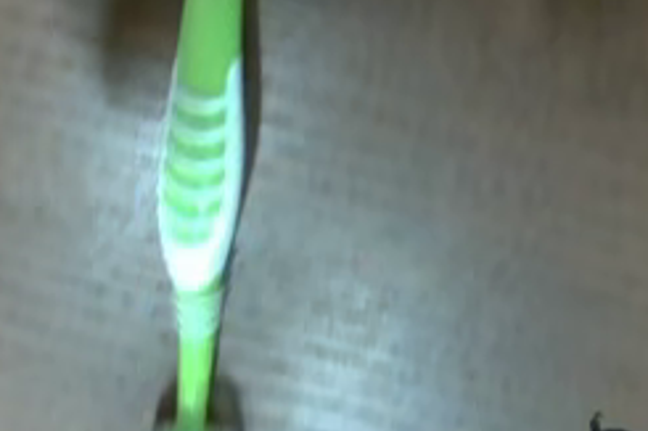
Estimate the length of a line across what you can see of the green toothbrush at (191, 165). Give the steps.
True span ≈ 1.4 cm
Endpoints: (162, 163), (244, 169)
Span in pixels = sqrt((244 - 162)^2 + (169 - 163)^2) = 82 px
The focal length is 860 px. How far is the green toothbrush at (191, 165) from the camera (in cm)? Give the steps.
Distance = focal length * true span / span in pixels = 860 * 1.4 / 82 = 14.7 cm
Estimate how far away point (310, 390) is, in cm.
16.1
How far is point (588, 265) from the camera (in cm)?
14.4
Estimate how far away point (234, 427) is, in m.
0.17
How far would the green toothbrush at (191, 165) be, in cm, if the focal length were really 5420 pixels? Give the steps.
Distance = focal length * true span / span in pixels = 5420 * 1.4 / 82 = 92.5 cm
